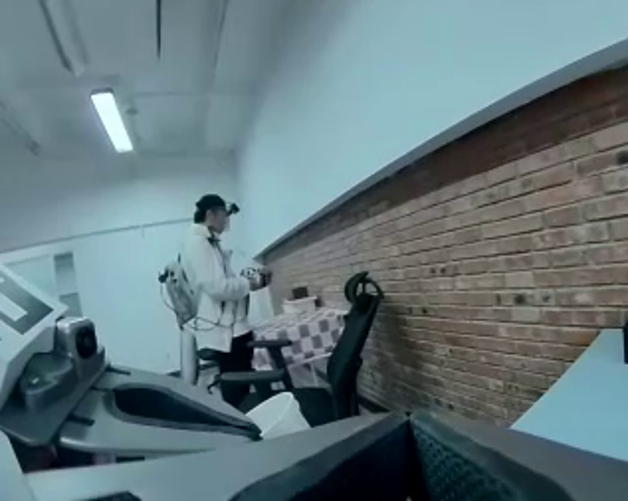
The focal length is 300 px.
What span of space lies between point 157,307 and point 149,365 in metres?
0.789

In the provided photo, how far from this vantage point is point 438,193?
3.545 ft

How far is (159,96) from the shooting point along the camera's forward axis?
120.57 inches

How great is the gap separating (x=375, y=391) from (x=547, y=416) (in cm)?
165.9

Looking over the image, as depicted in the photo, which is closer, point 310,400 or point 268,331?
point 310,400

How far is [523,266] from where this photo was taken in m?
0.759

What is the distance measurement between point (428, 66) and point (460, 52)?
142mm

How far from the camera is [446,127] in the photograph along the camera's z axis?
832mm

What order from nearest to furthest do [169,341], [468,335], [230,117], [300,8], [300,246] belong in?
[468,335] → [300,8] → [300,246] → [230,117] → [169,341]

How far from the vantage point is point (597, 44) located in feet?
1.216

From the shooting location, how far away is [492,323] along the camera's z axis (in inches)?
35.41

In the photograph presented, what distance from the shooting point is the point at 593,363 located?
41.0cm

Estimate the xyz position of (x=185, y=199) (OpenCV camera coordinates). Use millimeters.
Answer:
(-1900, -745, 4479)

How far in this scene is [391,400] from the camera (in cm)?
166.8

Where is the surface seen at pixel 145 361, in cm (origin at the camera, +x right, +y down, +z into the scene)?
(-238.8, 146.0, 399.7)

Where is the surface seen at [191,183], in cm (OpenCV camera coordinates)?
(-184.2, -98.5, 452.7)

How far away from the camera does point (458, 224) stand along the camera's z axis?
3.288 feet

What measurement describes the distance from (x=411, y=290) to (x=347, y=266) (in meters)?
0.646

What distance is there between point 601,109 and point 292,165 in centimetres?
199.9

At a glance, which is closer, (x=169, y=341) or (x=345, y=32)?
(x=345, y=32)

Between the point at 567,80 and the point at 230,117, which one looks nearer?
the point at 567,80

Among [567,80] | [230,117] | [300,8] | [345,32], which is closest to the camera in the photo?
[567,80]

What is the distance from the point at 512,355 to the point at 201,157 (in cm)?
481.5
